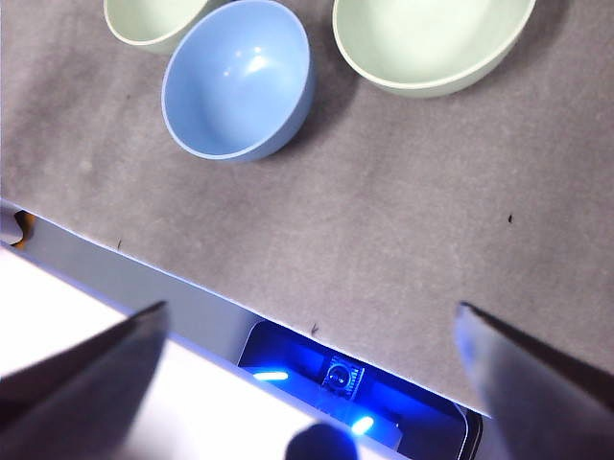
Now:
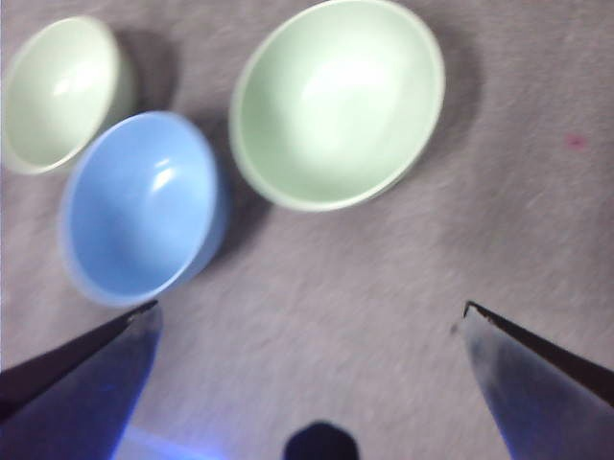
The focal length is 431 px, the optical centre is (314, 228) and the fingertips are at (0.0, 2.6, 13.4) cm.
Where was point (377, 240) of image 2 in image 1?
[448, 138]
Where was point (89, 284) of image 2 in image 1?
[182, 143]
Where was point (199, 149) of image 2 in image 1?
[296, 33]
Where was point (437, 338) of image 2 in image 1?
[494, 225]
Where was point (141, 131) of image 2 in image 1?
[243, 15]
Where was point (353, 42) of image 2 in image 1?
out of view
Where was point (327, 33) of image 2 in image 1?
out of view
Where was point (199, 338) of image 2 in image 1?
[267, 211]
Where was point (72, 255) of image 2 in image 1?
[168, 118]
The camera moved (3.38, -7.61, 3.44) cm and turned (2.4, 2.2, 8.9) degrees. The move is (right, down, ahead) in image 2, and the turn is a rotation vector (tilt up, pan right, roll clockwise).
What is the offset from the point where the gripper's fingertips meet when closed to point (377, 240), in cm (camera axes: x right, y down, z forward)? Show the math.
Same point in image 1: (448, 138)
Lens distortion: small
Without the rotation = (448, 138) rotated by (-2.4, -2.2, -8.9) degrees = (415, 140)
Parallax in y = 140 − 240 = -100 px
Pixels from centre = 140 − 228 = -88 px
Depth = (focal length × move down − pixels from centre × move ahead) ÷ parallax = (431 × (-7.61) − (-88) × 3.44) ÷ (-100) = (-3279.91 − (-302.72)) ÷ (-100) = -2977.19 ÷ (-100) = 29.8 cm
Right of the camera = (x − centre x) × depth ÷ focal length = (377 − 314) × 29.8 ÷ 431 = 4.4 cm
Down from the camera = (y − centre y) × depth ÷ focal length = (240 − 228) × 29.8 ÷ 431 = 0.8 cm
Offset = (right, down, depth) − fingertips = (4.4, 0.8, 29.8) − (0.0, 2.6, 13.4) = (4.4, -1.8, 16.4) cm
Between the fingers? no
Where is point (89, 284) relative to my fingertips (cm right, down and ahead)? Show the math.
Same point in image 1: (182, 143)
Lens distortion: small
Without the rotation = (182, 143) rotated by (-2.4, -2.2, -8.9) degrees = (154, 183)
Parallax in y = 183 − 284 = -101 px
Pixels from centre = 183 − 228 = -45 px
Depth = (focal length × move down − pixels from centre × move ahead) ÷ parallax = (431 × (-7.61) − (-45) × 3.44) ÷ (-101) = (-3279.91 − (-154.8)) ÷ (-101) = -3125.11 ÷ (-101) = 30.9 cm
Right of the camera = (x − centre x) × depth ÷ focal length = (89 − 314) × 30.9 ÷ 431 = -16.1 cm
Down from the camera = (y − centre y) × depth ÷ focal length = (284 − 228) × 30.9 ÷ 431 = 4.0 cm
Offset = (right, down, depth) − fingertips = (-16.1, 4.0, 30.9) − (0.0, 2.6, 13.4) = (-16.1, 1.4, 17.5) cm
Between the fingers? no
